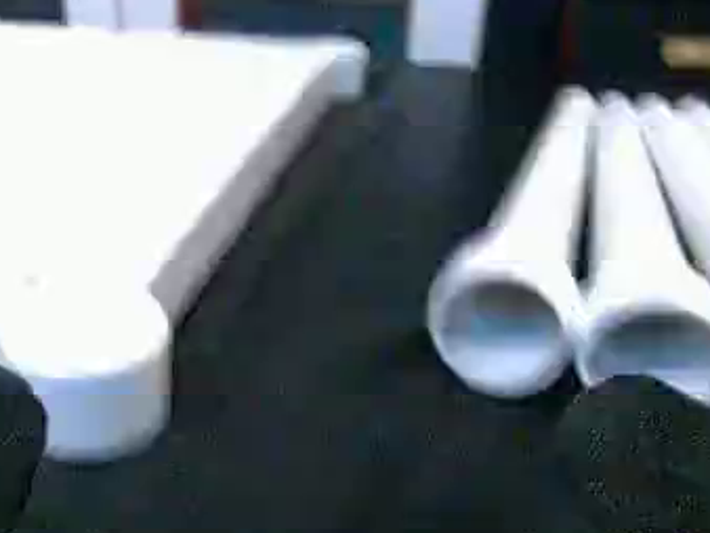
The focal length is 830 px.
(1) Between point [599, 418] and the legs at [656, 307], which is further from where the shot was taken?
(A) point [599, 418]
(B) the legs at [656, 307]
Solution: (B)
